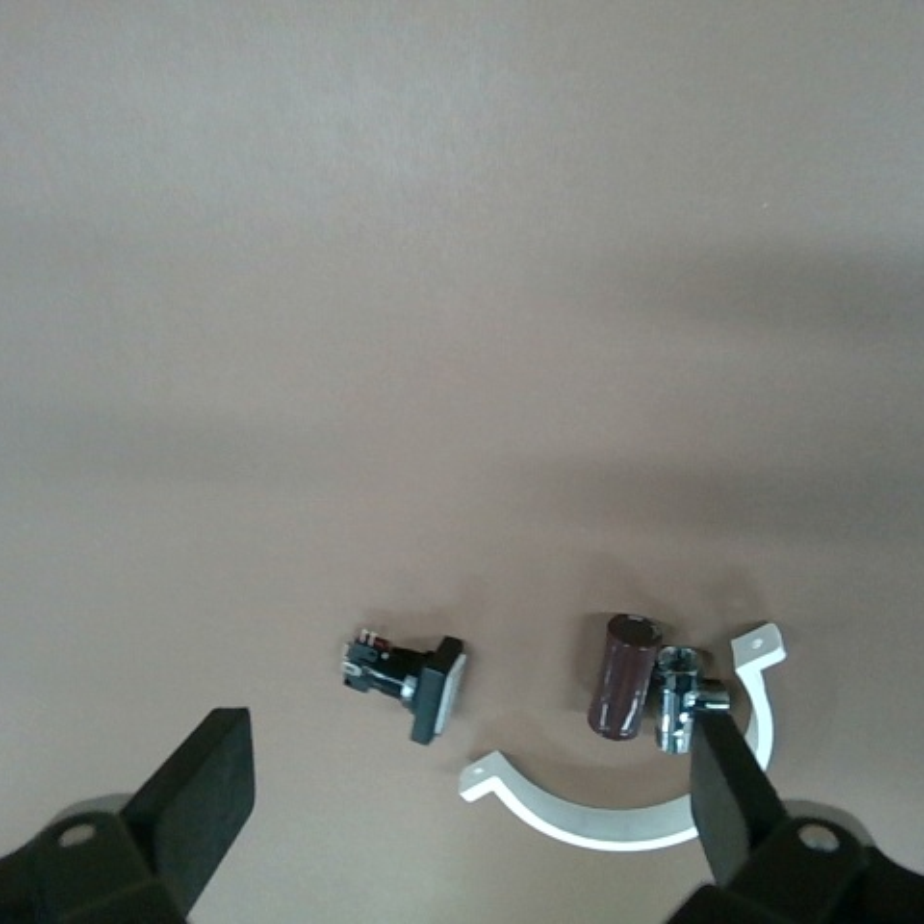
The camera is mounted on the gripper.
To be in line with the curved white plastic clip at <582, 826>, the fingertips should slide 4.7 cm right.
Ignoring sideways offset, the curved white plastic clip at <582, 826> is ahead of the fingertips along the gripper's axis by 25.2 cm.
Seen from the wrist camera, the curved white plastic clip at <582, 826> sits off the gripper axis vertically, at 16.7 cm down.
